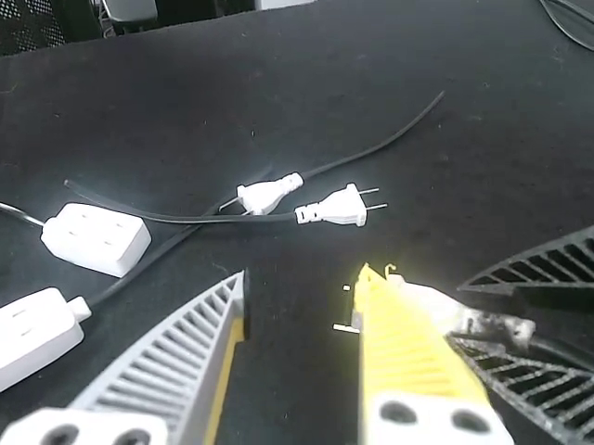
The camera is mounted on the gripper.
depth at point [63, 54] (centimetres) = 36.3
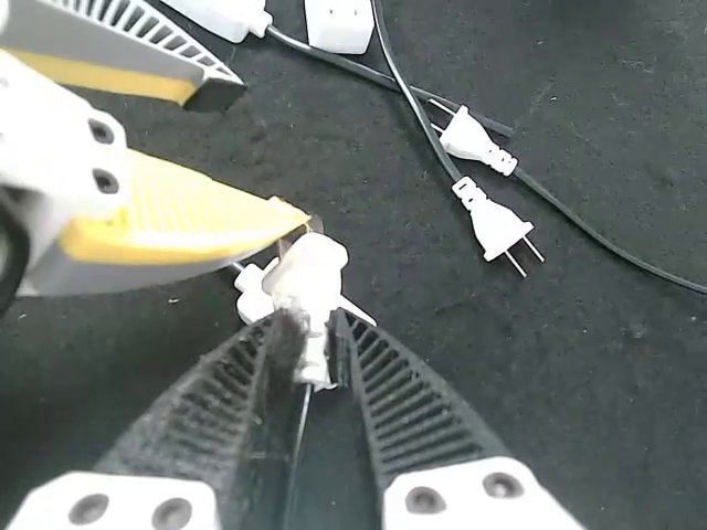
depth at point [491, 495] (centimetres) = 7.6
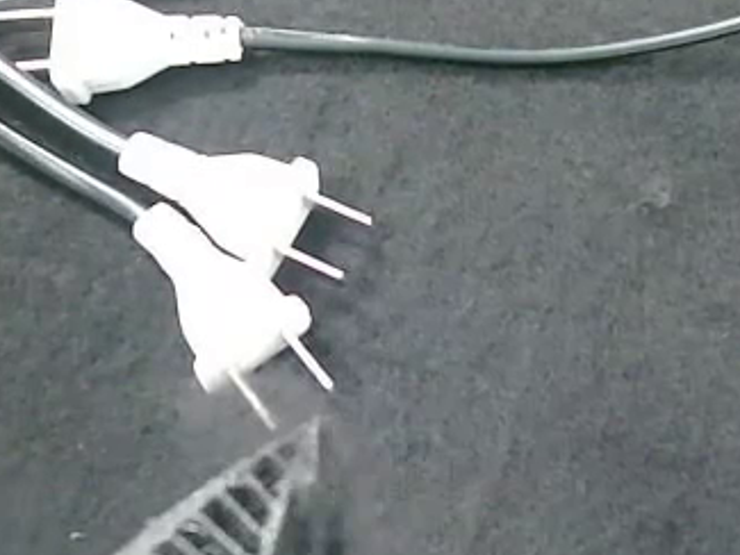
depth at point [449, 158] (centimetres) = 21.6
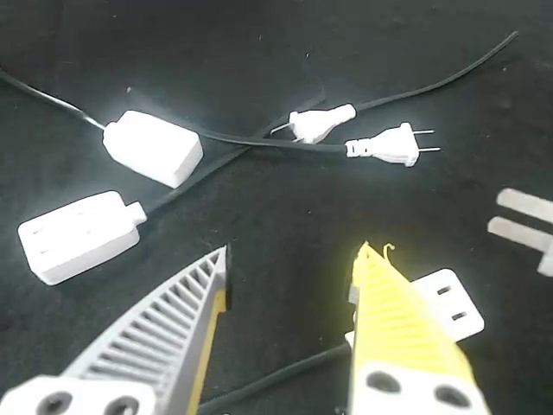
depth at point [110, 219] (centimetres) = 19.1
